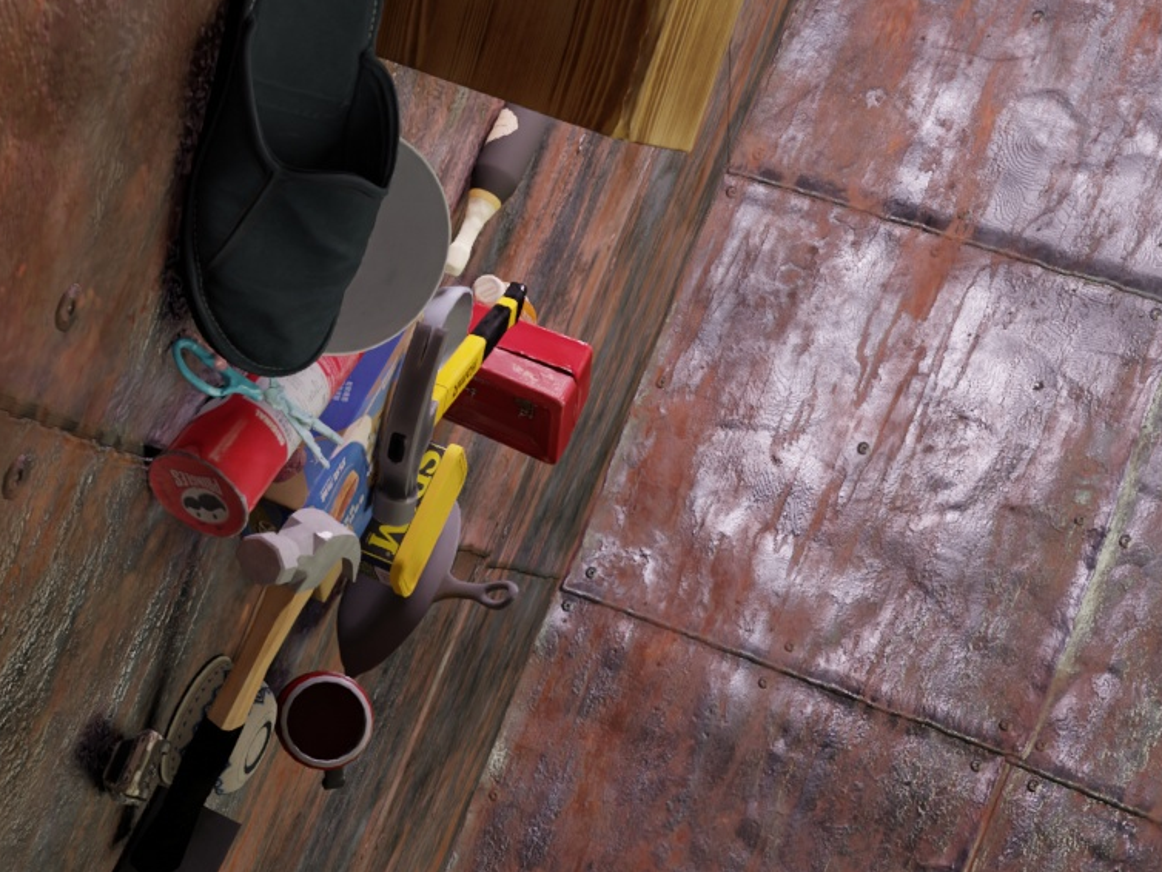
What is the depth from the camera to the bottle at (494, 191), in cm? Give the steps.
Opposite edges: (529, 110), (446, 277)
True size across the view: about 17.4 cm
Size in the image = sqrt((529 - 446)^2 + (277 - 110)^2) = 186 px
Focal length: about 1410 px
Distance = focal length * true size / size in the image = 1410 * 17.4 / 186 = 131.9 cm
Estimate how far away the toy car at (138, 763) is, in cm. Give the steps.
Opposite edges: (154, 730), (120, 803)
True size across the view: about 5.8 cm
Size in the image = sqrt((154 - 120)^2 + (803 - 730)^2) = 81 px
Distance = focal length * true size / size in the image = 1410 * 5.8 / 81 = 101.0 cm
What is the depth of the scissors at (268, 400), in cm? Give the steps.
Opposite edges: (169, 347), (342, 444)
True size across the view: about 12.8 cm
Size in the image = sqrt((342 - 169)^2 + (444 - 347)^2) = 198 px
Distance = focal length * true size / size in the image = 1410 * 12.8 / 198 = 91.2 cm
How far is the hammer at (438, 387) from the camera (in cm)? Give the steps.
Opposite edges: (512, 283), (383, 523)
True size across the view: about 23.6 cm
Size in the image = sqrt((512 - 383)^2 + (523 - 283)^2) = 272 px
Distance = focal length * true size / size in the image = 1410 * 23.6 / 272 = 122.3 cm
